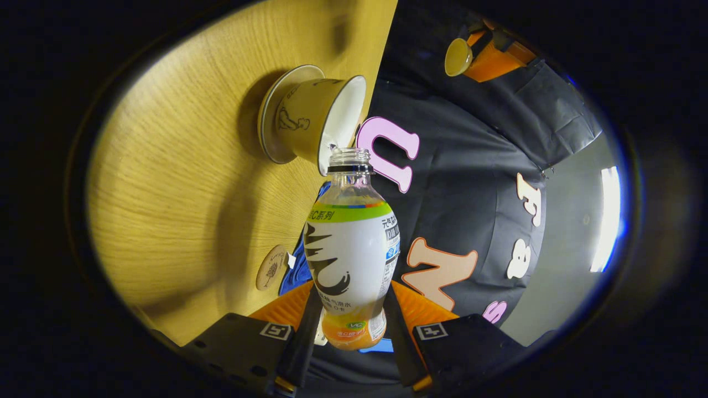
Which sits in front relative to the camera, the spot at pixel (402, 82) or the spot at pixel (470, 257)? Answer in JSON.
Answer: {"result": "spot at pixel (470, 257)"}
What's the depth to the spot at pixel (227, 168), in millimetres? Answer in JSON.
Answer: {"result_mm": 83}
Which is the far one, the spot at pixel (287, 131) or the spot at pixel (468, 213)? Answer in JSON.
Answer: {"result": "spot at pixel (468, 213)"}
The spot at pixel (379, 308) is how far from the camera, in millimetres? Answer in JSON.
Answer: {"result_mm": 106}
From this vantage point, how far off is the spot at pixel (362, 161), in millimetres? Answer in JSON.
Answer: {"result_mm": 103}
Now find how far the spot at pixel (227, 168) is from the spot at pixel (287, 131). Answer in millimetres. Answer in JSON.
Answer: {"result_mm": 44}
